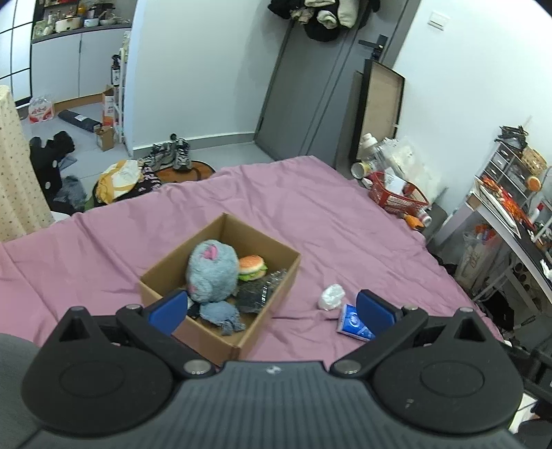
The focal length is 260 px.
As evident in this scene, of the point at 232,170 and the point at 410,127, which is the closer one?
the point at 232,170

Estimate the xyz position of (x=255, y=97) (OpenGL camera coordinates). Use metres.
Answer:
(-0.115, 0.888, -1.550)

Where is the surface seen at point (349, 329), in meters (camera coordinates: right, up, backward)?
(0.124, -0.161, -0.384)

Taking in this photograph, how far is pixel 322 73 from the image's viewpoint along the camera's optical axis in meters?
1.227

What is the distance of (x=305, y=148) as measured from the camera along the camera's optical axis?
1505 millimetres

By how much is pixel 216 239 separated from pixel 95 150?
1.394 m

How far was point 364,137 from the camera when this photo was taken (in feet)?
2.777

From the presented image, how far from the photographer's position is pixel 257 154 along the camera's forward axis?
1.712 meters

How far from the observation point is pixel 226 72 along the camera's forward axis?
1.280m

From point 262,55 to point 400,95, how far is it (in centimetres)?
88.3

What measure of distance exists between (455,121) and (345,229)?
0.776 meters

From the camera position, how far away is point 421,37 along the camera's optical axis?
75.8 centimetres

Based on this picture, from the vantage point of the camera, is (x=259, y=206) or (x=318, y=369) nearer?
(x=318, y=369)

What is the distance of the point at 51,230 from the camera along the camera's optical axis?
368mm

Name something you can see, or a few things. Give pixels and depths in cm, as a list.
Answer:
- dark crinkly bag (259, 294): 36.3 cm
- grey plush toy (212, 273): 35.4 cm
- burger toy (253, 268): 39.7 cm
- crumpled white plastic wad (331, 296): 40.8 cm
- red basket (397, 197): 70.3 cm
- pink bedsheet (311, 214): 61.7 cm

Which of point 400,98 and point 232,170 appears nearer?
point 232,170

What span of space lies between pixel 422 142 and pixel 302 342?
1035 mm

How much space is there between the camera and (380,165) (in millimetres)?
879
